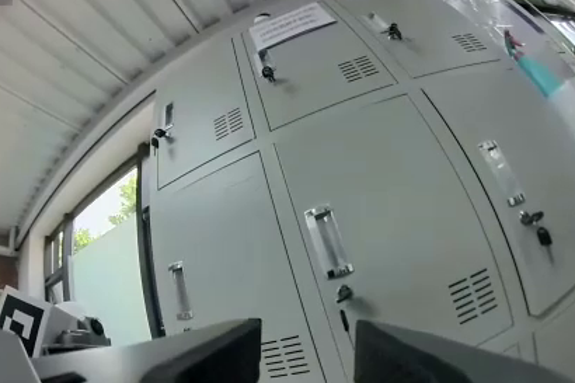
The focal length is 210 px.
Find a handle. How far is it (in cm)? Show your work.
Position in the image: (319, 218)
Endpoints: (316, 208), (340, 277)
Span in pixels = √((340 − 316)² + (277 − 208)²) = 73 px
Actual span ≈ 10.8 cm
Distance from the camera = focal length × actual span / span in pixels = 210 × 10.8 / 73 = 31.1 cm
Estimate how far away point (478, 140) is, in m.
0.279
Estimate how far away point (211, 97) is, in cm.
45.2
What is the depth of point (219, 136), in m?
0.410
